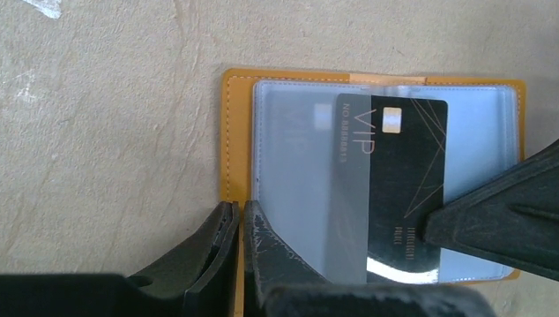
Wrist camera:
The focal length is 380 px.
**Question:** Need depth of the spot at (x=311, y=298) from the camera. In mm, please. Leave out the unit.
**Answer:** 32

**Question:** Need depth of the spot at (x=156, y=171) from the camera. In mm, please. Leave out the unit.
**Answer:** 143

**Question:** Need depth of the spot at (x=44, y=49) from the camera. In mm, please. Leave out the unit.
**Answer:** 125

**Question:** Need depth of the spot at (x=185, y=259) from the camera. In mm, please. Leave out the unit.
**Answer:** 86

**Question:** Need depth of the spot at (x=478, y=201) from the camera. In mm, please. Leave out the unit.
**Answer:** 164

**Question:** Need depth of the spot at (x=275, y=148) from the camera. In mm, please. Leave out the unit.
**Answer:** 154

